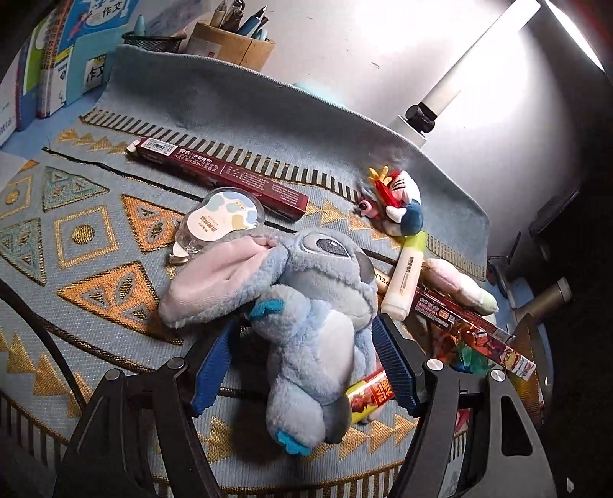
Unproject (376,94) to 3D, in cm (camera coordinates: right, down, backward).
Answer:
(9.4, -21.2, -24.6)

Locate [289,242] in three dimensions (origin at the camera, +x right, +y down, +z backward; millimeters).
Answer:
(-8, -7, -123)

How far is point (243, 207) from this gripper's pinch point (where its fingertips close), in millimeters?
87

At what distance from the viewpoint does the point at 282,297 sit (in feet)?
0.30

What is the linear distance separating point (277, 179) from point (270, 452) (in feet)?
0.73

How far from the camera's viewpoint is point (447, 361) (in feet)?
0.59

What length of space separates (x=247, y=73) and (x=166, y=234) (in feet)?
0.50

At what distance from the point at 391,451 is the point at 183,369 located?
160mm

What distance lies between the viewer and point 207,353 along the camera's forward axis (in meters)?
0.08

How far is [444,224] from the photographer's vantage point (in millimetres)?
325

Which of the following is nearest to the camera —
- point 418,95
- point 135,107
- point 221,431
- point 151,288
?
point 221,431

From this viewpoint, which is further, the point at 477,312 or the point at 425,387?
the point at 477,312

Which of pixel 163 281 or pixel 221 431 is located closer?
pixel 221 431

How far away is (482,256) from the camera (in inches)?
14.92

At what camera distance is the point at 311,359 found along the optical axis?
92 millimetres

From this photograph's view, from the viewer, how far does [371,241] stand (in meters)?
0.22

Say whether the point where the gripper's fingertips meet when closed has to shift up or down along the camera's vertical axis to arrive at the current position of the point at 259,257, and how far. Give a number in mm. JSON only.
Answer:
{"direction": "up", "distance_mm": 34}

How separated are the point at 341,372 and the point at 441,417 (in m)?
0.06

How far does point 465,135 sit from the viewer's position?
0.27 meters

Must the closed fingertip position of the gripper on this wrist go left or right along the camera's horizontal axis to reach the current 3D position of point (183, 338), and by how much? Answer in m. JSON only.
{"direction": "left", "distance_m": 0.065}

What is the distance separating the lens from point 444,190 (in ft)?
0.92

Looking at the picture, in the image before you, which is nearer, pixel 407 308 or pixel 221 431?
pixel 221 431

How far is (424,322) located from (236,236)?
207mm

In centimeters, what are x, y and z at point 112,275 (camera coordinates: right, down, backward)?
(-11.2, 1.1, -10.4)

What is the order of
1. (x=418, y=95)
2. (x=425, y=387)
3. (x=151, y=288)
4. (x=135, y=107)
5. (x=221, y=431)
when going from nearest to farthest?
(x=425, y=387) < (x=221, y=431) < (x=151, y=288) < (x=135, y=107) < (x=418, y=95)

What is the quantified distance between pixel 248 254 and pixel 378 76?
0.28 m

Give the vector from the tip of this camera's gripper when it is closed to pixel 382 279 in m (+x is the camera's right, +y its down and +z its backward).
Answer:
(0.070, -0.015, -0.072)
